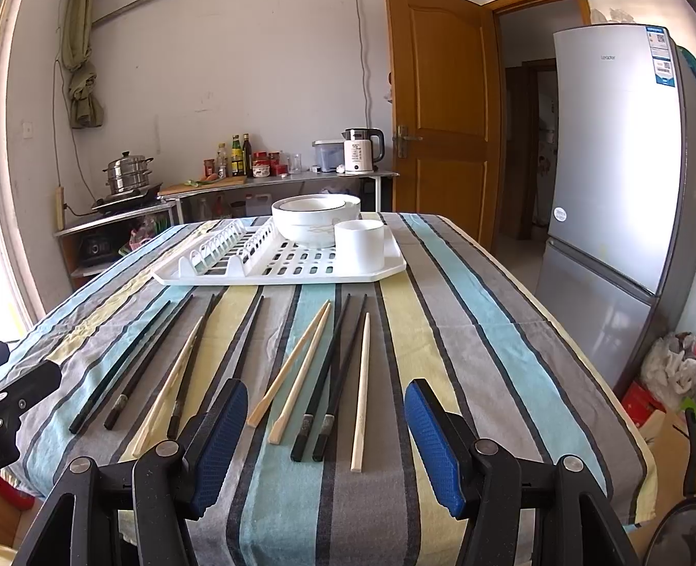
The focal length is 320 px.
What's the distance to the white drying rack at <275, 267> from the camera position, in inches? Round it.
Estimated at 18 in.
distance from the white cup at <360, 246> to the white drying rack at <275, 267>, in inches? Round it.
Roughly 5 in.
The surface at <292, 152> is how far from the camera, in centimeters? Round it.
It's roughly 179 cm from the lens.
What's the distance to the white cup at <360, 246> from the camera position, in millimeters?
Close to 411 mm.
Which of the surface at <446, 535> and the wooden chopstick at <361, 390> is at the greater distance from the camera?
The wooden chopstick at <361, 390> lies farther out.
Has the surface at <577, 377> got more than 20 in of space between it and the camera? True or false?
False.
